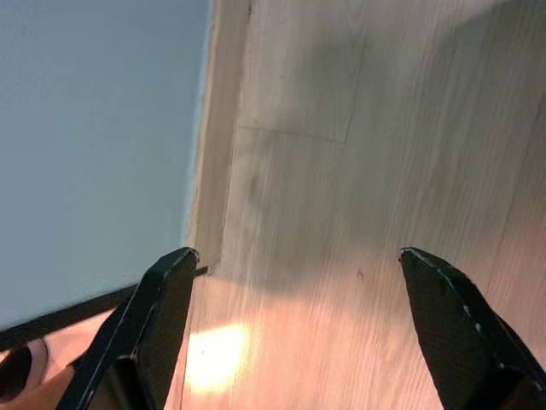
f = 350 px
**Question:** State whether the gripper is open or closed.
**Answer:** The gripper is open.

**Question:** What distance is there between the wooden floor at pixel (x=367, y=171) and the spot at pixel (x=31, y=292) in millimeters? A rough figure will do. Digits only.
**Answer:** 359

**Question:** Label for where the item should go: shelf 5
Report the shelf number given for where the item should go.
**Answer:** The item should go on shelf 5.

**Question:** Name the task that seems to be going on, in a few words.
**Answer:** Unclear; no object is being handled

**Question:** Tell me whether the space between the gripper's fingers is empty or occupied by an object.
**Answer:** The space between the fingers is empty.

